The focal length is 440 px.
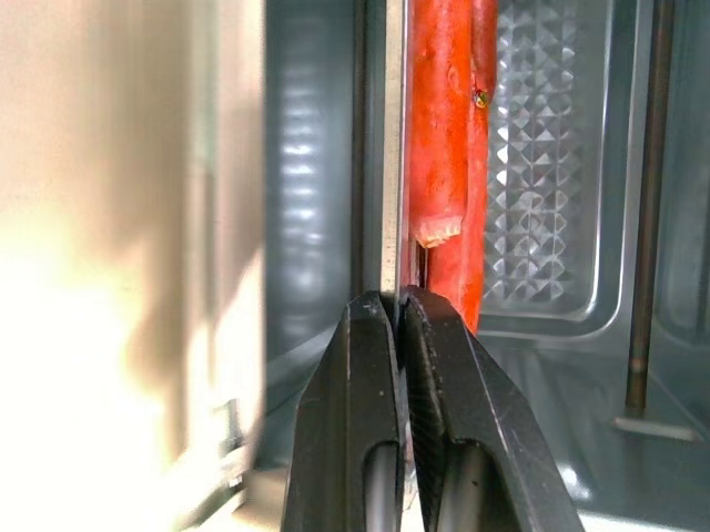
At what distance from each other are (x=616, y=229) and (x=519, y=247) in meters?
0.064

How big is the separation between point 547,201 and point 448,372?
0.952 ft

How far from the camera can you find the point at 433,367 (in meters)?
0.067

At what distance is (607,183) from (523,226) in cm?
6.3

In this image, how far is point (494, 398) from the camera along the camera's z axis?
0.063m

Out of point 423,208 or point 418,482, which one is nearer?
point 418,482

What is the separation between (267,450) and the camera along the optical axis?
140 millimetres

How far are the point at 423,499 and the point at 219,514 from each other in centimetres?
8.8

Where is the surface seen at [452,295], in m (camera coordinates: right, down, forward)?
(0.026, 0.007, 0.109)

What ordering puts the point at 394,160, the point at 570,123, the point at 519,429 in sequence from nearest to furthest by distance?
1. the point at 519,429
2. the point at 394,160
3. the point at 570,123

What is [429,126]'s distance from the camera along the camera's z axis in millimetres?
101

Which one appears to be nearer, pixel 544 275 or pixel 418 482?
pixel 418 482

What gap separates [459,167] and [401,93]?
2.4 cm

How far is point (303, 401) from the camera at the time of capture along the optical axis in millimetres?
65

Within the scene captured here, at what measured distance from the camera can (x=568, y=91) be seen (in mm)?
311

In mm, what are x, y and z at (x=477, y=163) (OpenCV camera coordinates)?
(32, -26, 110)

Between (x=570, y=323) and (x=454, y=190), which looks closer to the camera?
(x=454, y=190)

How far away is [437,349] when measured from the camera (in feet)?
0.229

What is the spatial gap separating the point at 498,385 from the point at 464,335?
0.035 feet

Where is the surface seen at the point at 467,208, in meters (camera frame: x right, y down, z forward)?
(0.028, -0.014, 0.106)

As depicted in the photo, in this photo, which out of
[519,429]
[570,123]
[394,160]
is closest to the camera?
[519,429]

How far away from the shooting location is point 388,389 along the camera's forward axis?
0.064m

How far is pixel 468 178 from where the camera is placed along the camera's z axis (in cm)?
10.5
